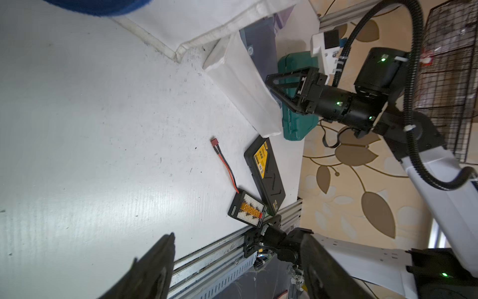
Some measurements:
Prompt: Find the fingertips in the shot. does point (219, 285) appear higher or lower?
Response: Lower.

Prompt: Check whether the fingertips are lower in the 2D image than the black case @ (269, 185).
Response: Yes.

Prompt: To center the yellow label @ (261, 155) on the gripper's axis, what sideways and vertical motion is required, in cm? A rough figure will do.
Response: Right 6 cm / down 12 cm.

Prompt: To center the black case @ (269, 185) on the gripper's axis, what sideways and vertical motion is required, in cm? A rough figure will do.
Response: Right 9 cm / down 22 cm.

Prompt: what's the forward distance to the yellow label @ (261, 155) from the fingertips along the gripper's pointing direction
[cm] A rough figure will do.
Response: 32 cm.

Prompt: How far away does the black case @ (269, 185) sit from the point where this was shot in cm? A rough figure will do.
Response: 48 cm.

